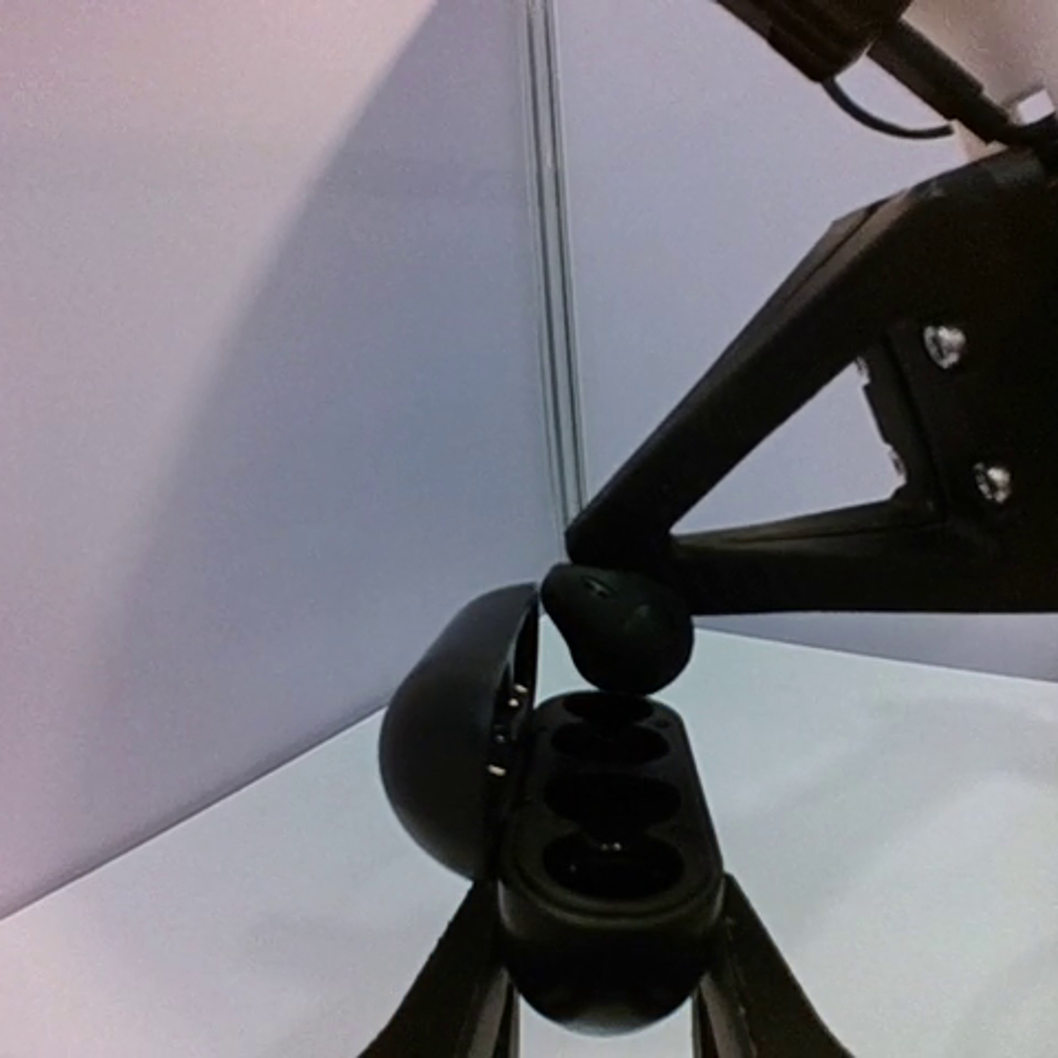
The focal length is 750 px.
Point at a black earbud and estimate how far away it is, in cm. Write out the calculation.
Location: (624, 627)
Edge pixels: (553, 622), (693, 643)
Size in pixels = sqrt((693 - 553)**2 + (643 - 622)**2) = 142 px
True size ~ 2.1 cm
Depth = focal length * true size / size in pixels = 750 * 2.1 / 142 = 11.1 cm
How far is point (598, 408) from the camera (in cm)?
88.7
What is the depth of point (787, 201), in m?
0.701
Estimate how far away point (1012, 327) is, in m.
0.086
